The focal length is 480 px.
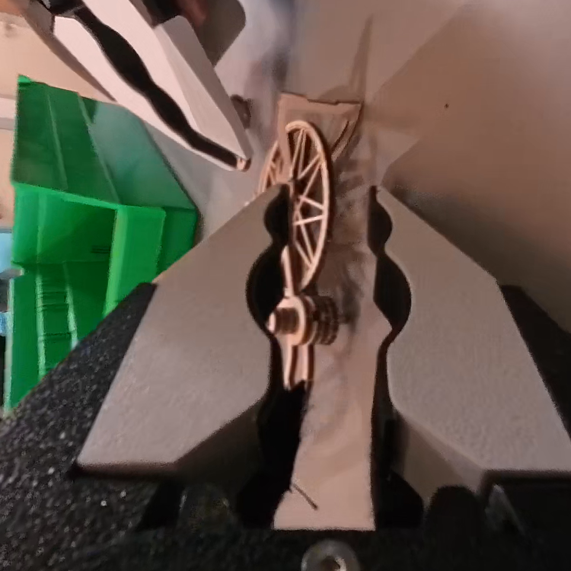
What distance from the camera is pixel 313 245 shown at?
16.2cm

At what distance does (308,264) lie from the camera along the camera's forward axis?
0.162 metres

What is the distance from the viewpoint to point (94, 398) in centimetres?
7.7

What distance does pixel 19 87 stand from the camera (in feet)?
1.405

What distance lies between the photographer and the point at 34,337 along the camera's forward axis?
0.467m

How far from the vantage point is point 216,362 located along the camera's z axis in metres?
0.081

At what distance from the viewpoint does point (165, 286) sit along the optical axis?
0.097m
